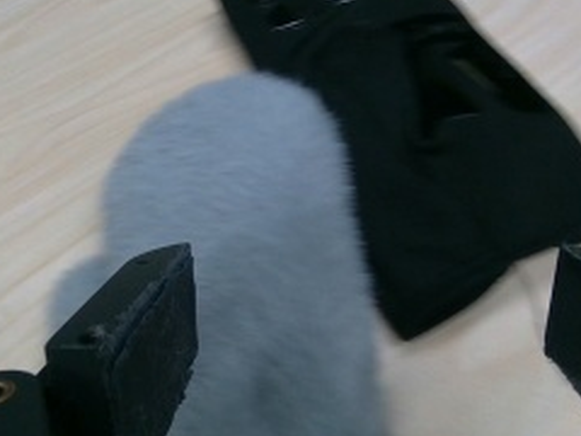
Q: Which is farther from the spot the photo was taken from, the spot at pixel (398, 146) or the spot at pixel (98, 374)?
A: spot at pixel (398, 146)
Q: The spot at pixel (153, 56) — depth (inches)?
A: 9.5
Q: Check: the spot at pixel (233, 185) nearer than 20 inches to camera? True or false?
A: true
Q: Measure the spot at pixel (398, 146) to the spot at pixel (52, 112), straight line. I need it in inches.
A: 5.7
Q: what is distance between the spot at pixel (98, 374) and the spot at pixel (13, 214)
I need it in inches.
A: 6.1
